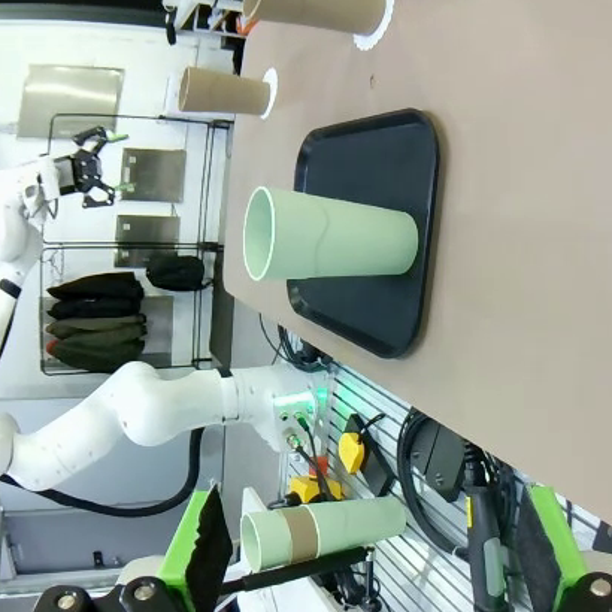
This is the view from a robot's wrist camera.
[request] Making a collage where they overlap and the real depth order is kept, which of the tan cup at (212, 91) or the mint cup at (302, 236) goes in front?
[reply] the mint cup
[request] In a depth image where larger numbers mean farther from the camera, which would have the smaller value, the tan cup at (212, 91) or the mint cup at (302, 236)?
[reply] the mint cup
